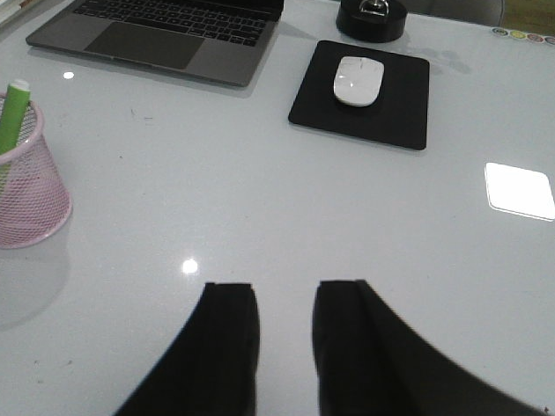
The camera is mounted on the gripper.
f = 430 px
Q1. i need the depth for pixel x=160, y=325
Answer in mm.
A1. approximately 337 mm

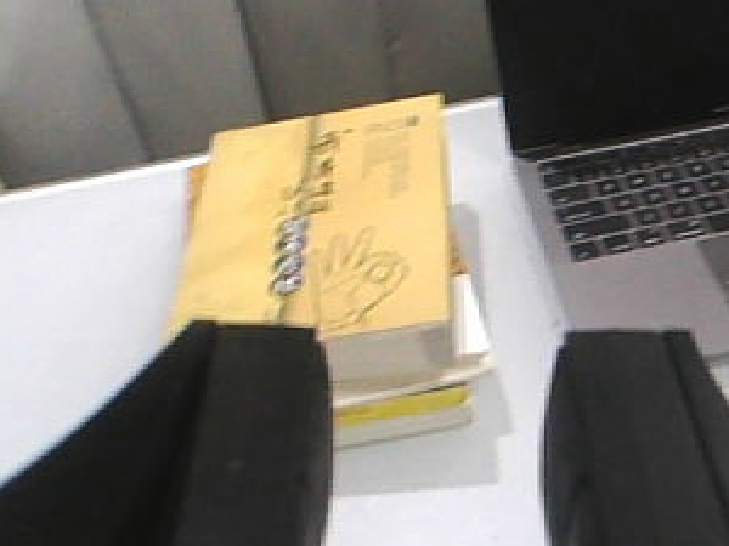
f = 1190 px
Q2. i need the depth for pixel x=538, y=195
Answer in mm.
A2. approximately 729 mm

